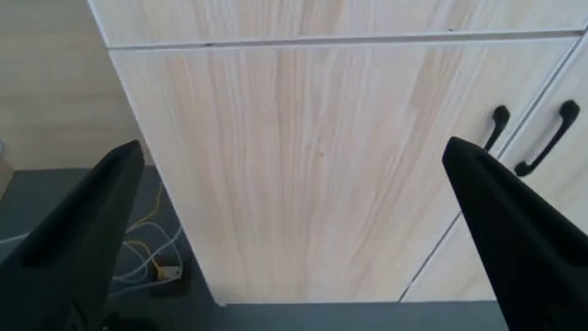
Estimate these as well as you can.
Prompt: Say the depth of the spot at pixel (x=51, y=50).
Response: 36.3 in

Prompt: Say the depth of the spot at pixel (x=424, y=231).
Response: 30.2 in

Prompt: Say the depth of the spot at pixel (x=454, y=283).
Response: 36.4 in

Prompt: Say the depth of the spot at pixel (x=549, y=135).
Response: 20.5 in

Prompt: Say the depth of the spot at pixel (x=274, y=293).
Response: 37.9 in

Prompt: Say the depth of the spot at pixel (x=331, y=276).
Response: 36.6 in

